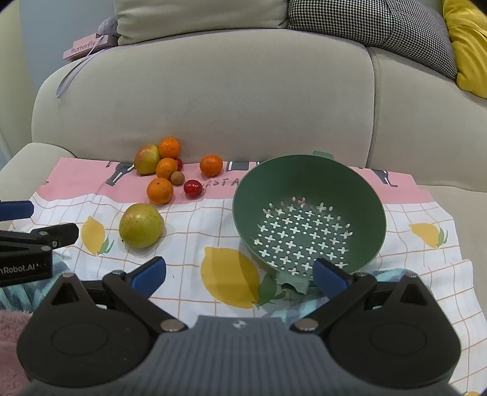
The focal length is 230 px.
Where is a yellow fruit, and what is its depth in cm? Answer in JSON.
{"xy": [229, 275], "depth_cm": 29.6}
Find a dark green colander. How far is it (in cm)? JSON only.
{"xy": [300, 209], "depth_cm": 35.7}
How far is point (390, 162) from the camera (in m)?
0.41
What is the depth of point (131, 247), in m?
0.31
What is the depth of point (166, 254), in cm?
31.5
